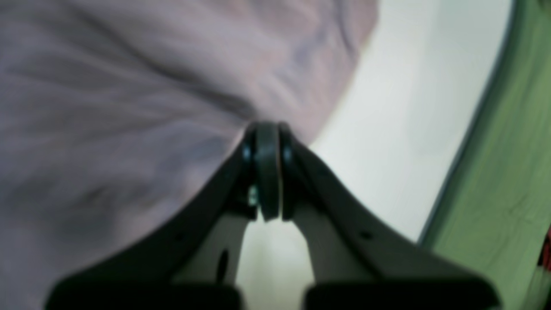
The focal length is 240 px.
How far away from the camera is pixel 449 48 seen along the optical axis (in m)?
0.187

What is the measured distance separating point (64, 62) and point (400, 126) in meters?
0.204

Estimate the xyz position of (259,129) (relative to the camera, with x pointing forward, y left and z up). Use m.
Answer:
(0.099, 0.007, 0.011)

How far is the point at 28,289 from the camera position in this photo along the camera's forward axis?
0.108 meters

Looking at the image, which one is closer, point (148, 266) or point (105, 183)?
point (148, 266)

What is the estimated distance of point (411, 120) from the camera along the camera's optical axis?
0.187m

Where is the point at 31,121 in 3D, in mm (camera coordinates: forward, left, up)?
(97, 103, 14)

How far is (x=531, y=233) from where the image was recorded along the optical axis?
1.089 feet

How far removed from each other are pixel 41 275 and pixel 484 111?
342mm

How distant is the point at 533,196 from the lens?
304 mm

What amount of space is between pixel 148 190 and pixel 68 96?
5.4cm

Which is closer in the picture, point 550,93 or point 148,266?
point 148,266

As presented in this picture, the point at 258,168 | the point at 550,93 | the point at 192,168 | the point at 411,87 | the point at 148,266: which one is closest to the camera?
the point at 148,266

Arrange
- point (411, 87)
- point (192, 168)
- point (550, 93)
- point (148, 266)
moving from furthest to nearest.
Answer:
point (550, 93)
point (411, 87)
point (192, 168)
point (148, 266)

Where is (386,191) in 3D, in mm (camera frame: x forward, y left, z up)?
(192, -90, -29)

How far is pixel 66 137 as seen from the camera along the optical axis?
0.103 meters

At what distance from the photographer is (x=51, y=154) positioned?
0.335ft

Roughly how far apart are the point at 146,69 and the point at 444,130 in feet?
0.751

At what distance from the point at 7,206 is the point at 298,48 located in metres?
0.160

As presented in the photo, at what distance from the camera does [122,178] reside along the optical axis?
0.115 m

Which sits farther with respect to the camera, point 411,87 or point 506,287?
point 506,287

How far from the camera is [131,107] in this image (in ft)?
0.363

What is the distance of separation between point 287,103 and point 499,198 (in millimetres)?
289
